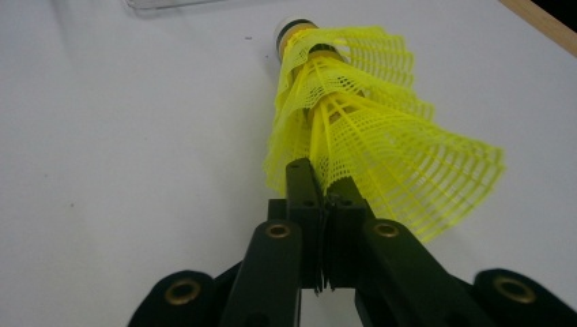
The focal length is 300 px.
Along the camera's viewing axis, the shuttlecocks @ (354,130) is 9 cm out.
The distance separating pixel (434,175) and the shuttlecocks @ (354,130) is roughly 4 cm.
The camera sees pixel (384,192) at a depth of 12 cm.
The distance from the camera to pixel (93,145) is 13 cm.
